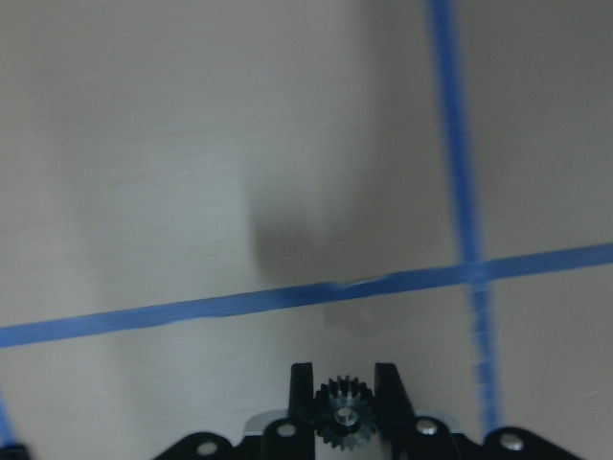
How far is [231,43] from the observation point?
0.592ft

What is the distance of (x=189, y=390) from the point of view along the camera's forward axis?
0.216 meters

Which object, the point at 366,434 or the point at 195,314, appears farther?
the point at 195,314

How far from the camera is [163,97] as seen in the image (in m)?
0.185

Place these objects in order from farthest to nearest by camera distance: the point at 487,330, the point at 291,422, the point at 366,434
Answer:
the point at 487,330 → the point at 366,434 → the point at 291,422

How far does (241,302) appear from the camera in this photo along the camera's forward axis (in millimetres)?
206

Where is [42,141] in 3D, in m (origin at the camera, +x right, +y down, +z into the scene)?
(-0.113, -0.038, 0.188)

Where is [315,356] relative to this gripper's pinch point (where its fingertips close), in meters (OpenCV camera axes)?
(-0.009, 0.002, 0.052)

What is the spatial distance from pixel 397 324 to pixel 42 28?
0.648 ft

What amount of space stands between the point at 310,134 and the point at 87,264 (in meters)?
0.116

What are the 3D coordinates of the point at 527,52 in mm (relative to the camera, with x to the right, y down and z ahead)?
(90, -74, 182)

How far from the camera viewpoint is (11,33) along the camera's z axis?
0.179m

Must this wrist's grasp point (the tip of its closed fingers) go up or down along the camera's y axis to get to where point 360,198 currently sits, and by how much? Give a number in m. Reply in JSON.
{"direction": "up", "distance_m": 0.072}

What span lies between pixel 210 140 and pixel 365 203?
72mm

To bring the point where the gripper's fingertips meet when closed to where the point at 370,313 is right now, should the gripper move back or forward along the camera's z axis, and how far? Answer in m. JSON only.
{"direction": "forward", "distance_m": 0.048}

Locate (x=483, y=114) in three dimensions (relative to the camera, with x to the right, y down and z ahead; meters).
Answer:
(0.074, -0.050, 0.188)

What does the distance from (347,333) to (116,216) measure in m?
0.118

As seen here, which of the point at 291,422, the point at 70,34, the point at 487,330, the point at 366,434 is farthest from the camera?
the point at 487,330

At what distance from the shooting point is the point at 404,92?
186mm

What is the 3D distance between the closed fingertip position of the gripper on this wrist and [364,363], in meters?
0.056

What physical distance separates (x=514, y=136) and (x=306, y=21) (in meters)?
0.100

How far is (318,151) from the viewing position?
0.191 m

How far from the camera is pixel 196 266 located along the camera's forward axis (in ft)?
0.662

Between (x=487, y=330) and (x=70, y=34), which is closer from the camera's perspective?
(x=70, y=34)

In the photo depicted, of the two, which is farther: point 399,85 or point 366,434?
point 399,85

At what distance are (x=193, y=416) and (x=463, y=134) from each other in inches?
7.20

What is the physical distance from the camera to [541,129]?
19.0 centimetres
